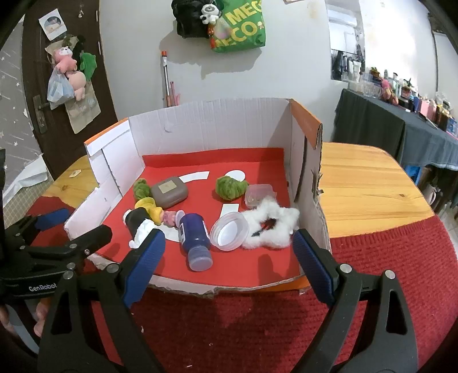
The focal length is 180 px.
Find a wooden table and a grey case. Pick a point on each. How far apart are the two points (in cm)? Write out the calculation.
Wooden table: at (366, 184), depth ≈ 22.3 cm
Grey case: at (170, 192), depth ≈ 22.3 cm
Gap in the image plane ≈ 30.1 cm
Depth gap = 22.3 - 22.3 = 0.0 cm
Straight-line distance = sqrt(gap in the image plane^2 + depth gap^2) = sqrt(30.1^2 + 0.0^2) = 30.1 cm
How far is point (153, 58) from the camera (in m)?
0.97
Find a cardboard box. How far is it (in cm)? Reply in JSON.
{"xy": [209, 123], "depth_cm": 26.1}
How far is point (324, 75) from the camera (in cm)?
89.7
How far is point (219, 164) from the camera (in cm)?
29.2
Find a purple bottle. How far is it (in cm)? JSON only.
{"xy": [196, 238], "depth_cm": 15.1}
